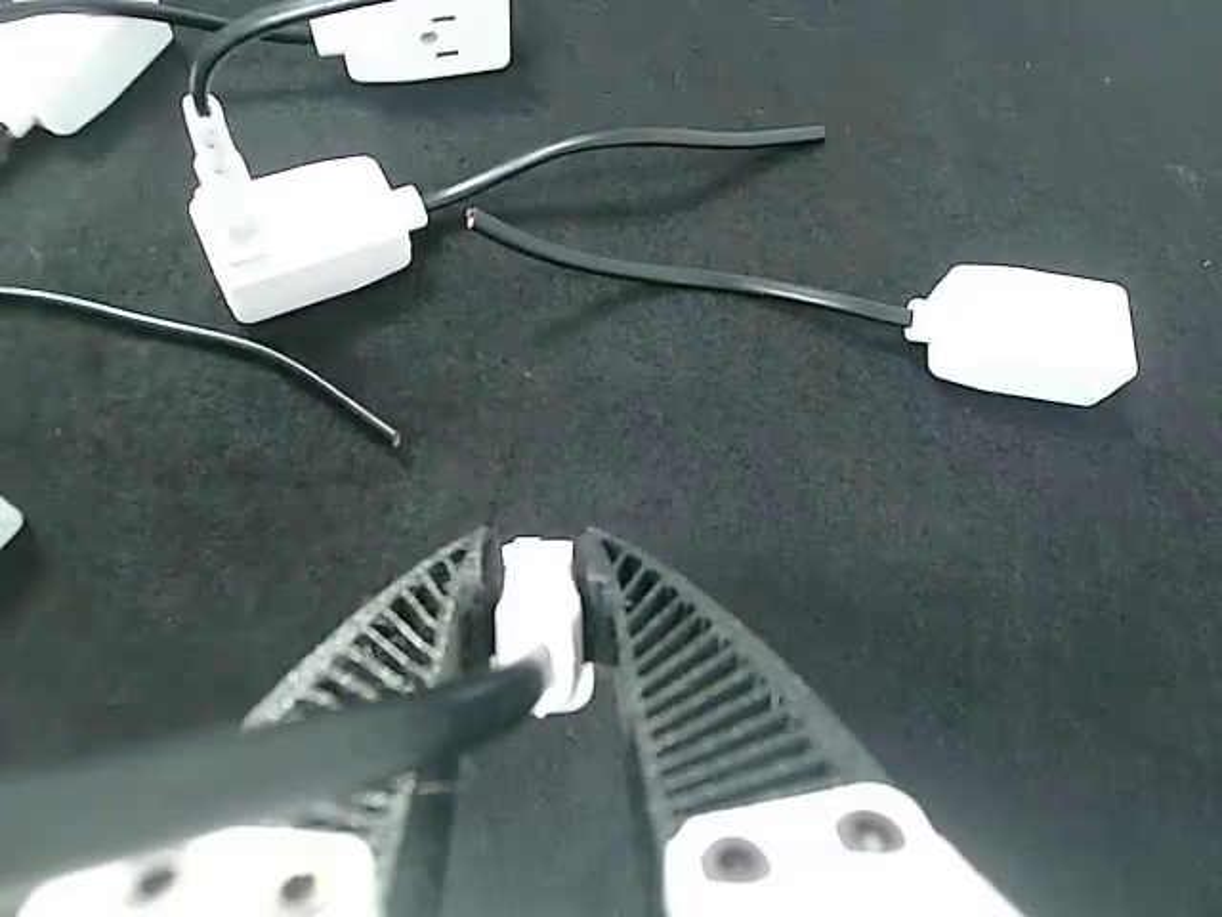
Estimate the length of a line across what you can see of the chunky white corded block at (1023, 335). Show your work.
Real size ≈ 3.2 cm
Endpoints: (1014, 393), (1034, 271)
Size in pixels = √((1034 - 1014)² + (393 - 271)²) = 124 px
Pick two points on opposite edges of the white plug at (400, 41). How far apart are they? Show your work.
Real size ≈ 5.6 cm
Endpoints: (316, 41), (510, 41)
Size in pixels = 510 - 316 = 194 px
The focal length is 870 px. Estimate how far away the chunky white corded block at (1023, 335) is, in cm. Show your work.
Distance from the camera = focal length × real size / size in pixels = 870 × 3.2 / 124 = 22.5 cm
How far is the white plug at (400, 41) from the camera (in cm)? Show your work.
Distance from the camera = focal length × real size / size in pixels = 870 × 5.6 / 194 = 25.1 cm
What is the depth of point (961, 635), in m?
0.208
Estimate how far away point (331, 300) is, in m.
0.232
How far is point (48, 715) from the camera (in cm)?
18.7
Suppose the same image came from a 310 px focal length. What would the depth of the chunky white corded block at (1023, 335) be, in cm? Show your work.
Distance from the camera = focal length × real size / size in pixels = 310 × 3.2 / 124 = 8.0 cm
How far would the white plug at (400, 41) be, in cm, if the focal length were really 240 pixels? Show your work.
Distance from the camera = focal length × real size / size in pixels = 240 × 5.6 / 194 = 6.9 cm
